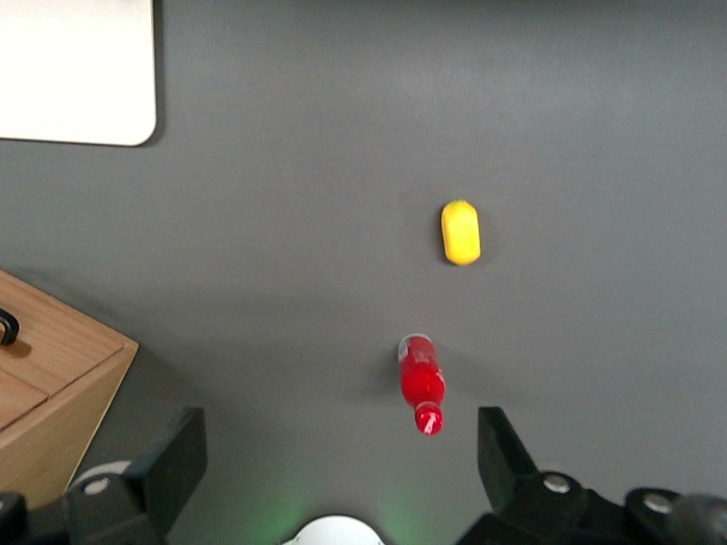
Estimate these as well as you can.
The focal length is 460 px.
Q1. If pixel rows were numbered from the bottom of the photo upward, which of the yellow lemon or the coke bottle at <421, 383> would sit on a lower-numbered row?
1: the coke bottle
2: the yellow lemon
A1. 1

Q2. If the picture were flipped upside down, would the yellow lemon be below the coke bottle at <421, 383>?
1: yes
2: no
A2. 1

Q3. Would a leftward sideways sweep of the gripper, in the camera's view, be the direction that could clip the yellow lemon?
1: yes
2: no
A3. 2

